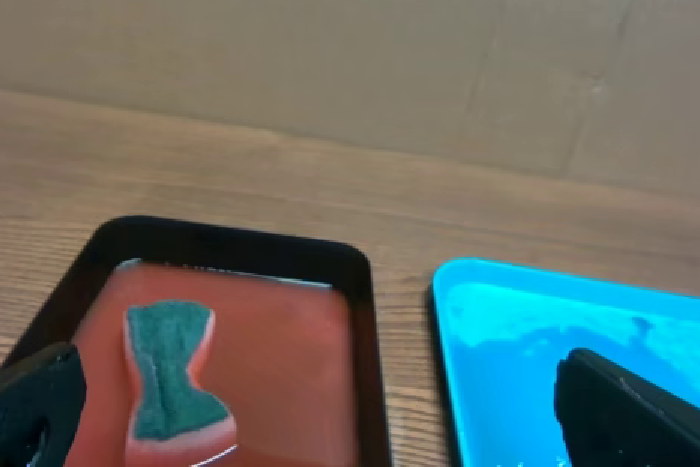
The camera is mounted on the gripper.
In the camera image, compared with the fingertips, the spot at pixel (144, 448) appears lower.
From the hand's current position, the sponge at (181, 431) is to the left.
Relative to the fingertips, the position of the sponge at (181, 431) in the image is lower.
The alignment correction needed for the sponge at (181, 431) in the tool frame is 2.5 inches to the left and 4.9 inches down.
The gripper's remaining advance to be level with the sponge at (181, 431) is 3.3 inches.
